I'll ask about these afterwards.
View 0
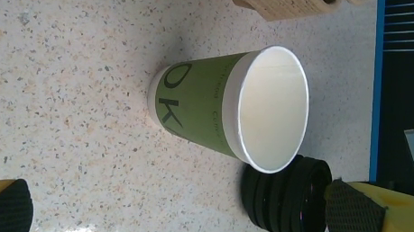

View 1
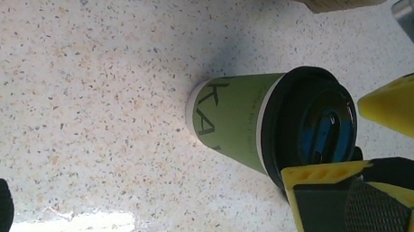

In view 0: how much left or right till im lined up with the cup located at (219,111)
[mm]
right 26 millimetres

